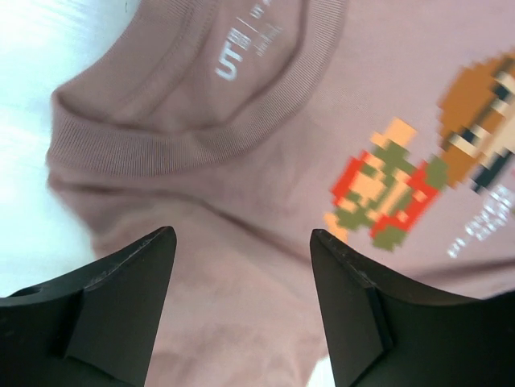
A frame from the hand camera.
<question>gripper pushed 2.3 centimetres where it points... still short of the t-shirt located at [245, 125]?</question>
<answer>Yes</answer>
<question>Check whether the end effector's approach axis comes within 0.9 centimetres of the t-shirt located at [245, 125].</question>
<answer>No</answer>
